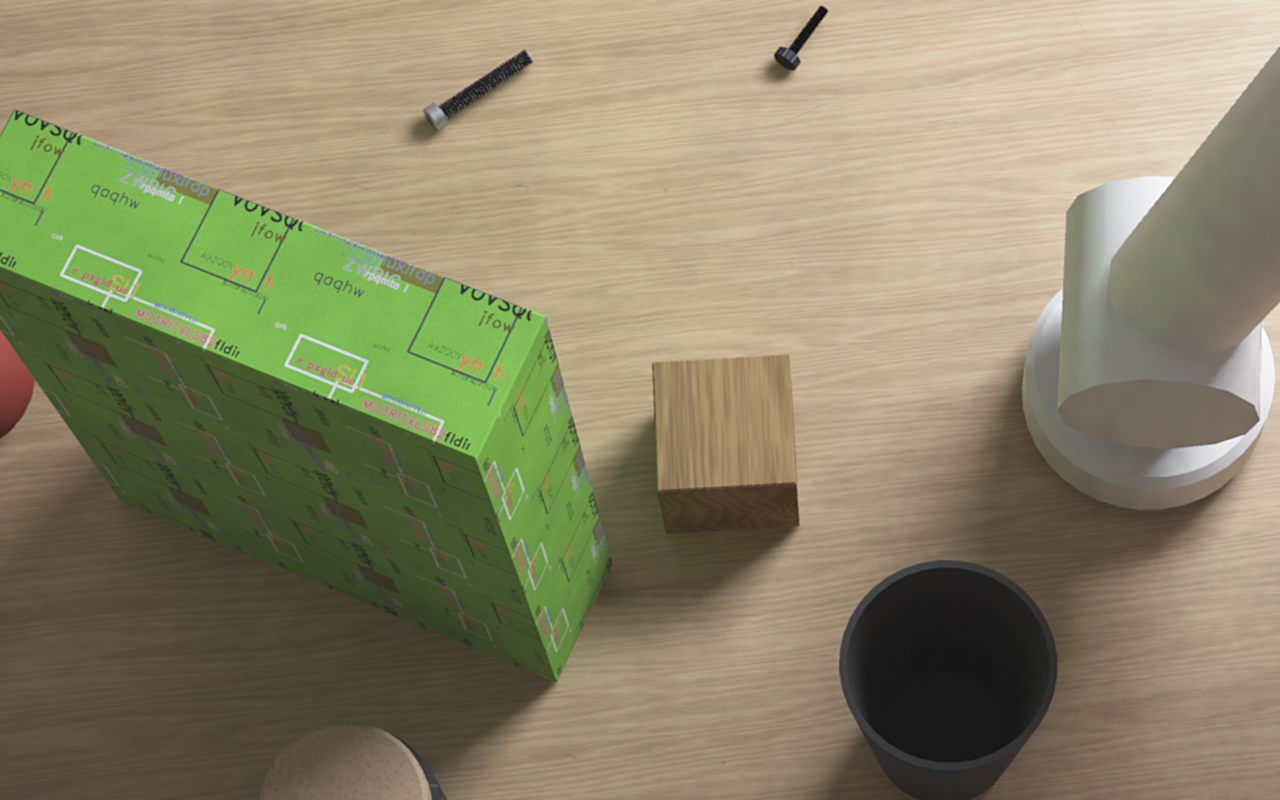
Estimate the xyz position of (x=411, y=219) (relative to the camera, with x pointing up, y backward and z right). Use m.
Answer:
(0.081, -1.440, -0.102)

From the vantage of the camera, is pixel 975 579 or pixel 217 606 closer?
pixel 975 579

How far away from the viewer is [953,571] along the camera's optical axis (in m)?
1.254

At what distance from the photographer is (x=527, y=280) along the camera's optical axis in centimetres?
142.6

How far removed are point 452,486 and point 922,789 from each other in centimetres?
27.0

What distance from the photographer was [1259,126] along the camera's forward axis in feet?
3.616

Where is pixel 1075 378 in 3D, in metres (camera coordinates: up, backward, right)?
(0.008, -1.268, 0.172)

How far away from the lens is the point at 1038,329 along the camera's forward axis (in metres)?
1.365

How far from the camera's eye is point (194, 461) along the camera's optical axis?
127.2cm

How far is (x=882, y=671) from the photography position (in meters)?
1.314

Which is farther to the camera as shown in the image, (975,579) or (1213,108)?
(1213,108)

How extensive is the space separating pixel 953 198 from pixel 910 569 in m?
0.235

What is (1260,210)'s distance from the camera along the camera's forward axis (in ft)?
3.703

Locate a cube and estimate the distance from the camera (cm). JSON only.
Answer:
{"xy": [725, 444], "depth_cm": 133.2}

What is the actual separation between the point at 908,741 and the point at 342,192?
357 millimetres

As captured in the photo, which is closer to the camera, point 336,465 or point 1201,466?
point 336,465

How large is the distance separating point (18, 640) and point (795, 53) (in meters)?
0.430

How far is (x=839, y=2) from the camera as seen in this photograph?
146.2 centimetres
